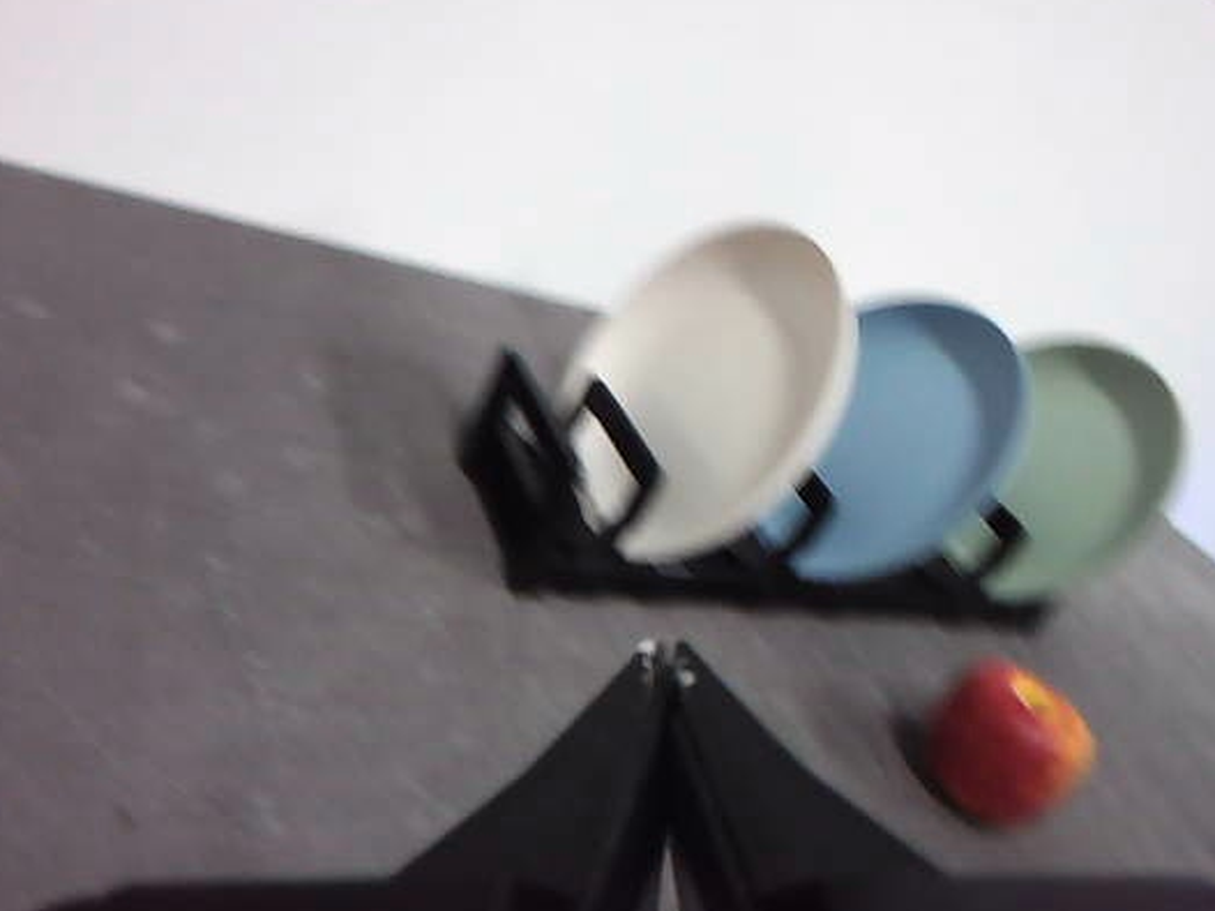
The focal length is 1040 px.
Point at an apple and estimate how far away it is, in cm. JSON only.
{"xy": [1008, 741], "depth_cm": 49.3}
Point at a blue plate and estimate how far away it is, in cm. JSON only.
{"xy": [932, 432], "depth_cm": 61.9}
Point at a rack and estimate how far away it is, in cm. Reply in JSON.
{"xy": [517, 455], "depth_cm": 55.0}
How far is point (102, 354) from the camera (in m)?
0.536
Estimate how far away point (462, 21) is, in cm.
73.0
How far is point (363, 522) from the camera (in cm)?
51.1
